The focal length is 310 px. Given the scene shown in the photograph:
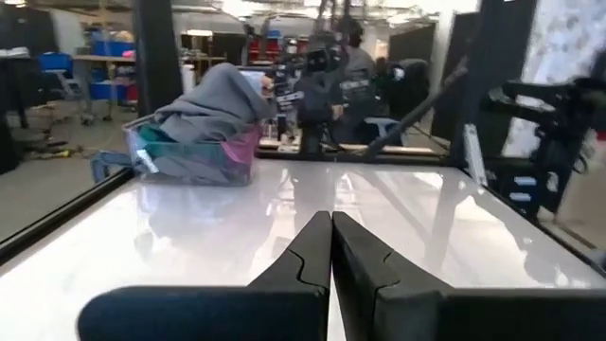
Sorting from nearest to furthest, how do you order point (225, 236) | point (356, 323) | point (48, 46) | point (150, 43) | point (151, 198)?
point (356, 323), point (225, 236), point (151, 198), point (150, 43), point (48, 46)

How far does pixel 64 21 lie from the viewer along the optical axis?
4.049m

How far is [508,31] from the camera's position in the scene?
67.3 cm

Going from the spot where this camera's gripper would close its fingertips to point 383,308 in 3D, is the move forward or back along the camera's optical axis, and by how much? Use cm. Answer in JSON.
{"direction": "back", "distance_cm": 5.2}

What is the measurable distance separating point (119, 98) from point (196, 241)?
16.294 feet

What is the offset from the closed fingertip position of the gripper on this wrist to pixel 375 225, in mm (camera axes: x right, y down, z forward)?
(100, 64, 374)

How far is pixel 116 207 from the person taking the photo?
514 mm

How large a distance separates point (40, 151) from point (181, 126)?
12.874ft

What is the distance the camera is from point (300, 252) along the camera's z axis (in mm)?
73

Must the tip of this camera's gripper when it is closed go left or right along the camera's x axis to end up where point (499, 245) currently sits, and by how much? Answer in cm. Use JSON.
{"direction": "right", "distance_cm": 27.0}

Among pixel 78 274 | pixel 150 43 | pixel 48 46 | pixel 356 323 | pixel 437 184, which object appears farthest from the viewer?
pixel 48 46

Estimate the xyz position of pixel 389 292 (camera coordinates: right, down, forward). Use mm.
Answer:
(16, 22, 57)

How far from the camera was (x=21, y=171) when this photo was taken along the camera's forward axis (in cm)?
291.2

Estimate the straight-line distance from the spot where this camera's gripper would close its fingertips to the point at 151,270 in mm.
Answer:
339

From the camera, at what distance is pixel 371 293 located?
64 mm

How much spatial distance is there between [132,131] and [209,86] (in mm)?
173

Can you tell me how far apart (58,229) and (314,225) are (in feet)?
1.691

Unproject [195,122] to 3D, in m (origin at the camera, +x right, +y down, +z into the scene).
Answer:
(-0.192, -0.089, 0.537)

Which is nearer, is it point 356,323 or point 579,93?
point 356,323

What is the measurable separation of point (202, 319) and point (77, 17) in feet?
18.201

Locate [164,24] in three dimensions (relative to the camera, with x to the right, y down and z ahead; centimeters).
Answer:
(-149.5, -158.2, 322.5)

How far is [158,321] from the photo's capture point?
3.5cm

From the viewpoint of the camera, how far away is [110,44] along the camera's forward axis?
428.0cm

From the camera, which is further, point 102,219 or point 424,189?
point 424,189

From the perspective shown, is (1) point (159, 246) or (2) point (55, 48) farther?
(2) point (55, 48)

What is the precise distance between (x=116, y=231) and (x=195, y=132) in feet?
0.658

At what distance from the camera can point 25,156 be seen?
3270mm
